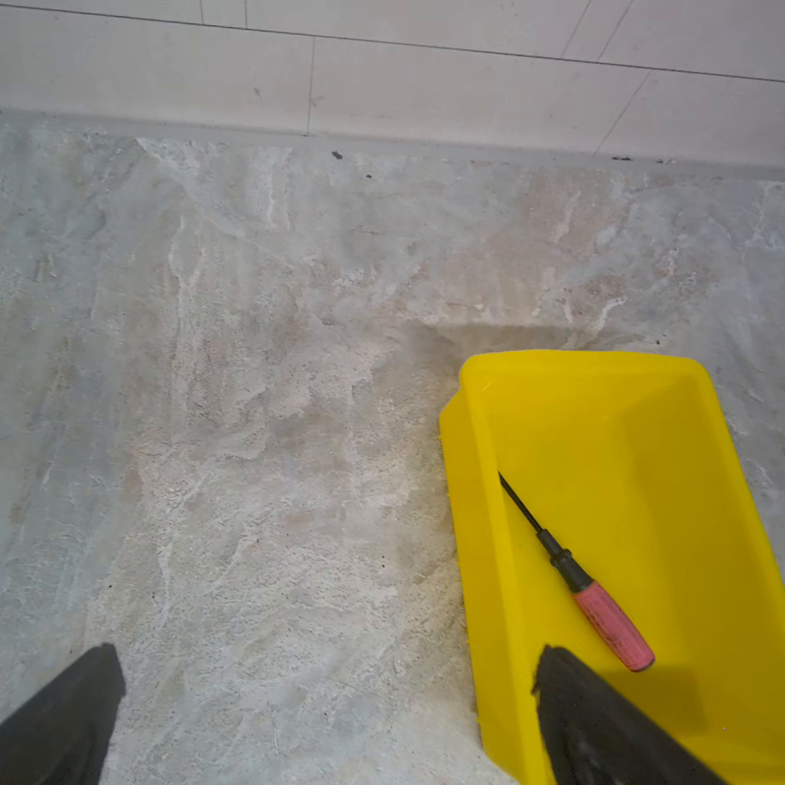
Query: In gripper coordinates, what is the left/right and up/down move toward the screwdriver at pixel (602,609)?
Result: The gripper should go 19.0 cm to the right and 15.8 cm down.
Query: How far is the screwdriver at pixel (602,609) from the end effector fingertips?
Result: About 28.8 cm from the screwdriver at pixel (602,609).
